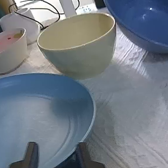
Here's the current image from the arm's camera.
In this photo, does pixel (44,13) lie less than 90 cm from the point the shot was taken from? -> Yes.
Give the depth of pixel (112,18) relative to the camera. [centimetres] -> Estimated at 25.2 cm.
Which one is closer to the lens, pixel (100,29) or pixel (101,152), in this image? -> I'd say pixel (101,152).
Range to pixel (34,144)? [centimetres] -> Its depth is about 10.8 cm.
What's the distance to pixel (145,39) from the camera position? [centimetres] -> Somewhere near 20.1 cm.
